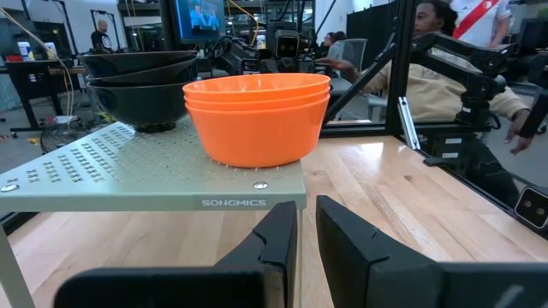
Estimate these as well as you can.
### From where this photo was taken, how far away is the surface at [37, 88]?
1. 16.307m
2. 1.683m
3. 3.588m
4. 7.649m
3

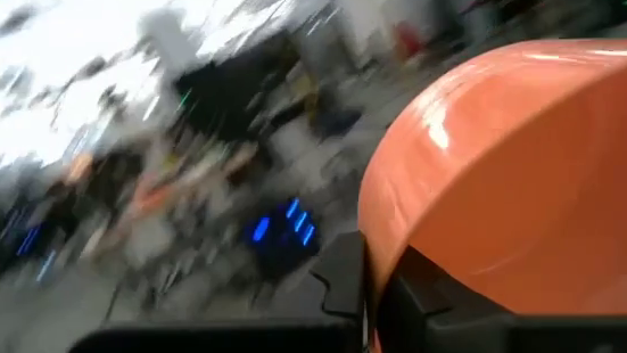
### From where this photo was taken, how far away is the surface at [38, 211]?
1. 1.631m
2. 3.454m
2

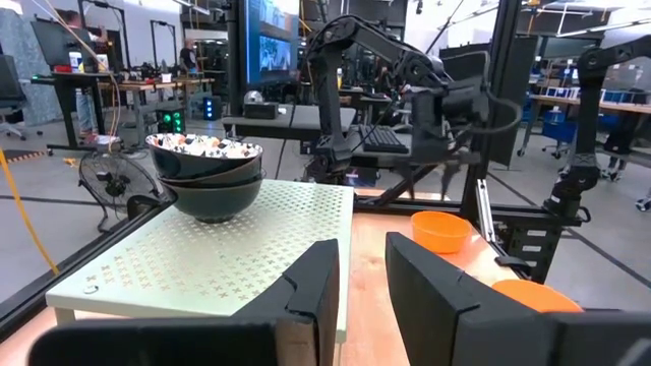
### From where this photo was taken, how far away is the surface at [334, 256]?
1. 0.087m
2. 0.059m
1

